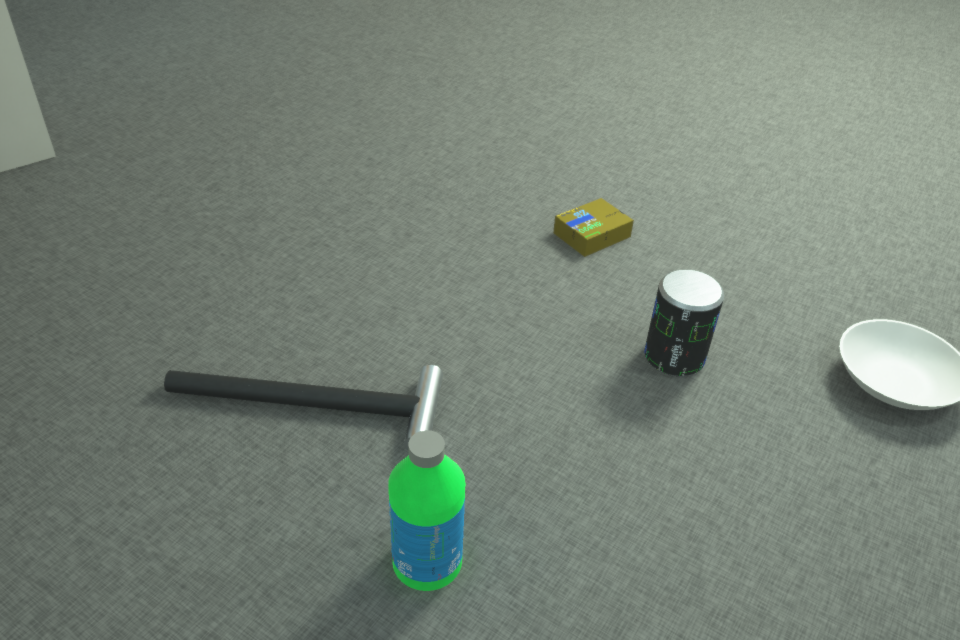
The camera is separated from the can at pixel x=683, y=322 by 956 millimeters.
Seen from the camera, of the bottle at pixel x=427, y=514 and the bowl at pixel x=902, y=364 the further one is the bowl.
The distance from the camera to the point at x=370, y=401 is 934 millimeters.
From the camera, the point at x=892, y=354 is more distant than the point at x=524, y=537 by 214 millimeters.
Of the point at x=482, y=18 and the point at x=390, y=413, the camera is closer to the point at x=390, y=413.
distance from the bottle at pixel x=427, y=514 to the bowl at pixel x=902, y=364 is roughly 660 millimeters
The depth at the hammer at pixel x=320, y=395 is 938 millimeters.
